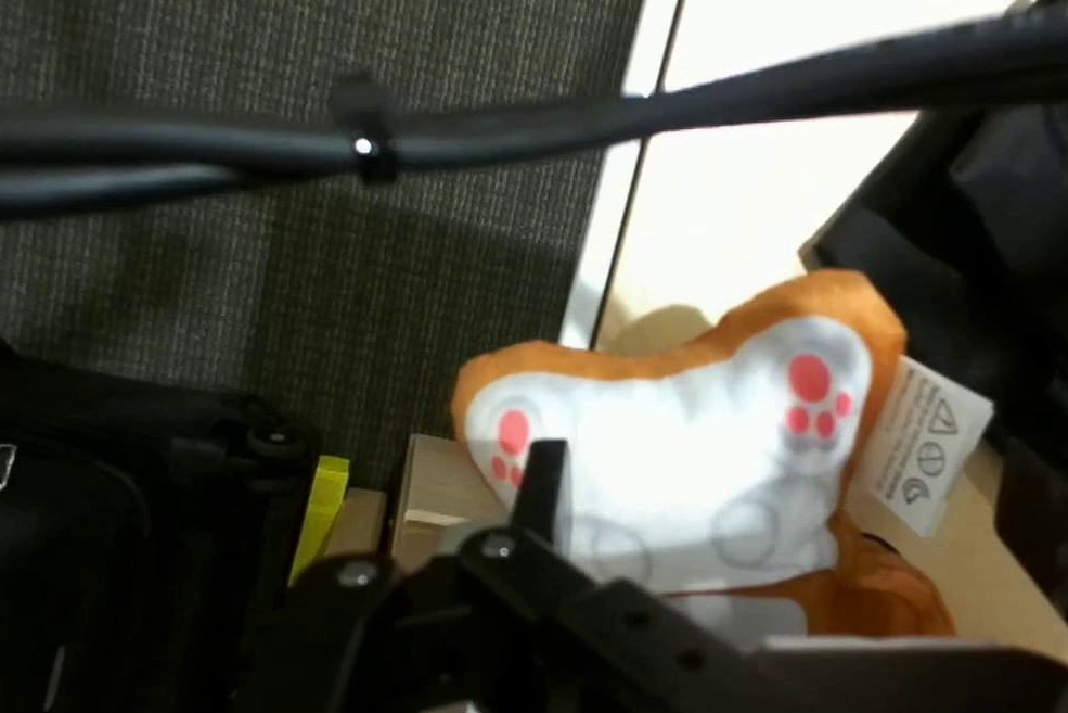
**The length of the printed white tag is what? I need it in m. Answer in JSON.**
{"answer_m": 0.031}

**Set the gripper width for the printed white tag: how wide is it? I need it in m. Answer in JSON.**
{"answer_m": 0.021}

